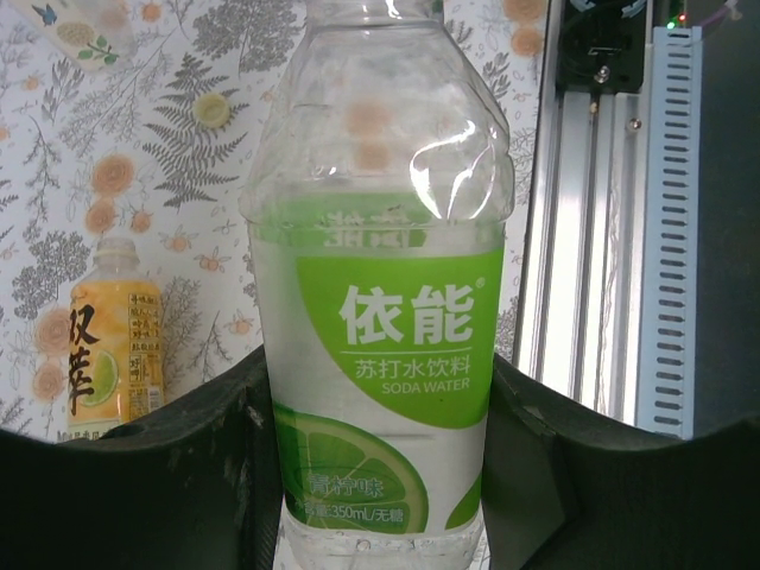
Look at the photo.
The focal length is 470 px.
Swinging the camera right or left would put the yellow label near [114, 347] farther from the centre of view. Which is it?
Right
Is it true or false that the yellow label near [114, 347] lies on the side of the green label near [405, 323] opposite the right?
True
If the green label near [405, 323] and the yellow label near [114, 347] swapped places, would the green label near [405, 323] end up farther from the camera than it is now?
Yes
